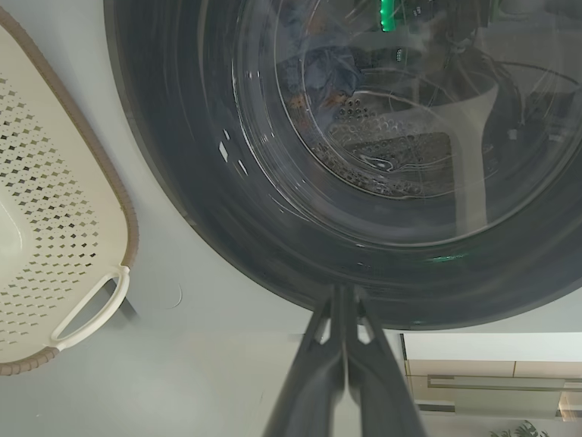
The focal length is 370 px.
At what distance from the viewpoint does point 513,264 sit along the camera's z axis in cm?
33.9

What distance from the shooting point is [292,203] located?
408 mm

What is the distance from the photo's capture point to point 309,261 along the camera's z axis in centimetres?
41.1

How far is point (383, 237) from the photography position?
1.298 ft

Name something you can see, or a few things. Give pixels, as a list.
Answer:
- clothes (325, 75)

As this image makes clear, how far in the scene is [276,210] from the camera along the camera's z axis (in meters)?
0.404

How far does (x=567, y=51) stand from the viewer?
0.282m
